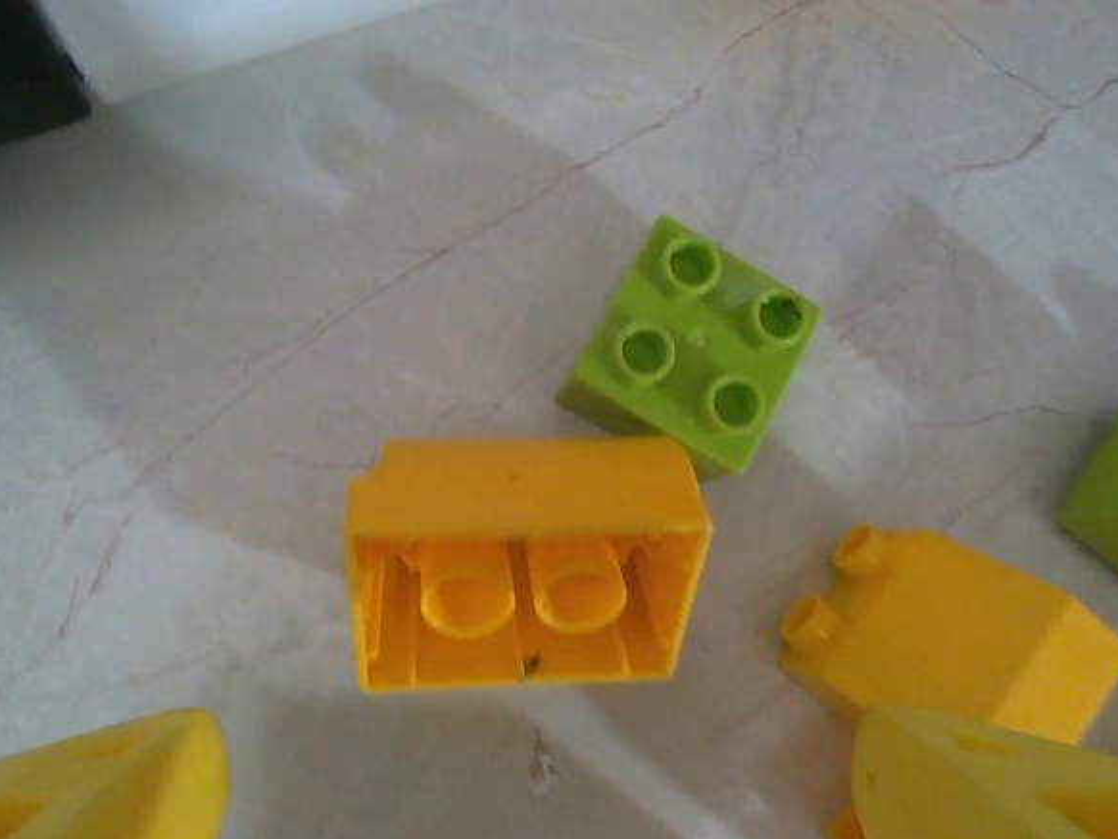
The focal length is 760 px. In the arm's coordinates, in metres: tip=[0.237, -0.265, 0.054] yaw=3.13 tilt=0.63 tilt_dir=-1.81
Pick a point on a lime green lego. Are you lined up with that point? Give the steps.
Lime green lego: at (690, 359)
Spot straight below the gripper: (503, 703)
Gap right in the picture: about 0.027 m
Gap up in the picture: about 0.055 m
Picture right, in the arm's axes = (cos(yaw), sin(yaw)) = (cos(3.13), sin(3.13)) = (-1.000, 0.012)
Picture up, in the arm's axes = (-sin(yaw), cos(yaw)) = (-0.012, -1.000)
Move = gap right * picture right + gap up * picture up = 0.027 * (-1.000, 0.012) + 0.055 * (-0.012, -1.000) = (-0.028, -0.055) m
New position = tip + move = (0.237, -0.265) + (-0.028, -0.055) = (0.209, -0.320) m
Length of the move = sqrt((-0.028)^2 + (-0.055)^2) = 0.062 m
Lined up (within 0.02 m)? 0.062 >= 0.02, so no
